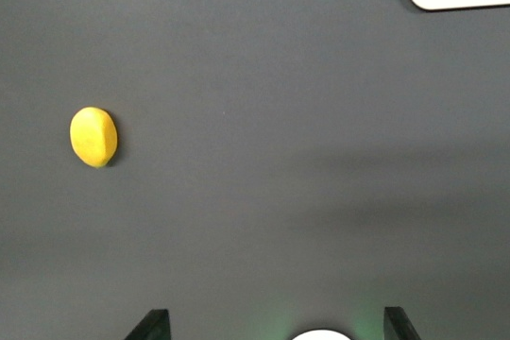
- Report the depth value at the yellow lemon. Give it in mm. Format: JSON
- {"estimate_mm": 525}
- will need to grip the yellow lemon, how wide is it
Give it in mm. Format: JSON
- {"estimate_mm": 66}
